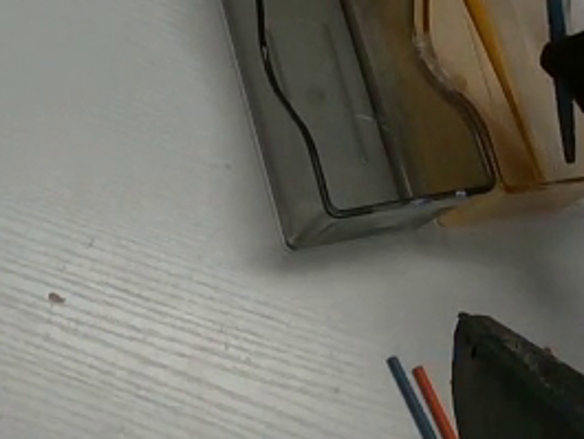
Operator: What's the distance to pixel column 212, row 221 from the camera position? Use mm. Answer in JSON.
Robot: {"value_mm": 398}
Operator: Depth of pixel column 234, row 393 from the viewer? Use mm. Answer in JSON.
Robot: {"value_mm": 376}
Operator: What's the camera's distance to pixel column 285, row 1? Use mm. Answer in JSON.
Robot: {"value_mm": 446}
Operator: Measure how far pixel column 212, row 221 and pixel column 285, row 1 are from each other. Use mm. Answer in JSON.
Robot: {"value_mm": 127}
Operator: Could you figure out which of pixel column 47, row 248 and pixel column 485, row 84 is farther away? Answer in JSON.
Robot: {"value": "pixel column 485, row 84"}
Operator: Guess how far pixel column 413, row 369 is from the lens. Use mm. Answer in JSON.
Robot: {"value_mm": 406}
